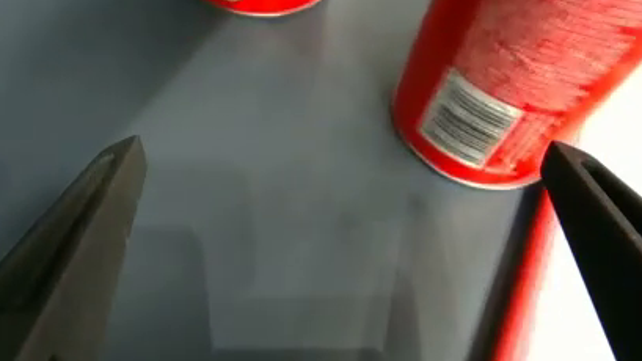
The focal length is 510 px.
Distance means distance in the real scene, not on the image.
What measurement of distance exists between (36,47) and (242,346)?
144 mm

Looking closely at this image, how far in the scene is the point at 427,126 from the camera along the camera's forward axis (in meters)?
0.177

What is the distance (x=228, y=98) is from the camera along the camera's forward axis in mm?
196

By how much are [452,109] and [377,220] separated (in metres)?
0.044

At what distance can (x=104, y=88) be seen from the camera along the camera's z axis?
7.62 inches

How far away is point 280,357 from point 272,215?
46 millimetres

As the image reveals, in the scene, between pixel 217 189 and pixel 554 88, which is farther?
pixel 217 189

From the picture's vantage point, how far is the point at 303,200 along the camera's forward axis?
17.8cm

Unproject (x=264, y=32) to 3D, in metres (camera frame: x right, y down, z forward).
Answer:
(-0.023, -0.061, 0.214)

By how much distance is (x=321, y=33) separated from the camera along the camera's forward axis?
8.50 inches

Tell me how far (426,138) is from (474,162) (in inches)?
0.72

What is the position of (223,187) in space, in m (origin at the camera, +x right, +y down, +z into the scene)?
(-0.033, 0.003, 0.177)

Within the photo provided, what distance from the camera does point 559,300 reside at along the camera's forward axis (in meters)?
0.178

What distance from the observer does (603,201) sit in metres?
0.104

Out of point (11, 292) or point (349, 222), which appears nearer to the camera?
point (11, 292)

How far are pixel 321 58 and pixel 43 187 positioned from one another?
0.372ft

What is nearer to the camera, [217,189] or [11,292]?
[11,292]

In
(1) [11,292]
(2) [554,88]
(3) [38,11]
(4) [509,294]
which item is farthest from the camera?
(3) [38,11]

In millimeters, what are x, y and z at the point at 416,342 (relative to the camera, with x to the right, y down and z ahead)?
(29, 49, 157)

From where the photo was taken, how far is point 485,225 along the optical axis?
0.181 meters

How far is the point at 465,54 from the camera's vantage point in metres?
0.149

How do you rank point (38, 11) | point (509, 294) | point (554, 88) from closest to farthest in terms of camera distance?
point (554, 88), point (509, 294), point (38, 11)

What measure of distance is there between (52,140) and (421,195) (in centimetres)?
13.2
